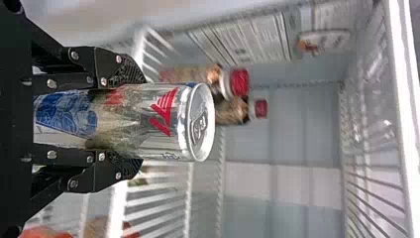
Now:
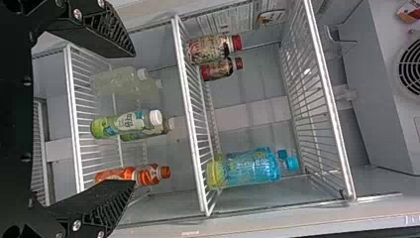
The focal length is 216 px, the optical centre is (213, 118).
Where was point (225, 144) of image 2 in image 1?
[231, 215]
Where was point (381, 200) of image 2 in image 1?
out of view
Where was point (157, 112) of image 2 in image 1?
hidden
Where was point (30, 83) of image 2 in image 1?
on the gripper
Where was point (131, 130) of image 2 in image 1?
hidden
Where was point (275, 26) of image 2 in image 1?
[334, 56]
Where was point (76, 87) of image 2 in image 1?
hidden
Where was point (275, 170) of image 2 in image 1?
out of view
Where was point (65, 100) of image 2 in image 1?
hidden
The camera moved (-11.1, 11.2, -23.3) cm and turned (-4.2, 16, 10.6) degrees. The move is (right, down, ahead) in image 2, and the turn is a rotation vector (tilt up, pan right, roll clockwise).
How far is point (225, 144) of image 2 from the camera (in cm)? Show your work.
In image 1: (231, 215)
Lens distortion: small
Corrected for the turn = (231, 215) rotated by (4.2, -16, -10.6) degrees = (187, 198)
Shift in y = 198 - 144 = 54 px
Pixels from centre = 198 - 118 = 80 px
Depth = (focal length * move down - pixels from centre * move ahead) / shift = (216 * 11.2 - 80 * (-23.3)) / 54 = (2419.2 - (-1864)) / 54 = 4283.2 / 54 = 79.3 cm
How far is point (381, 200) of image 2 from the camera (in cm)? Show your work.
In image 1: out of view, so can't triangulate
Depth ~ 40.4 cm
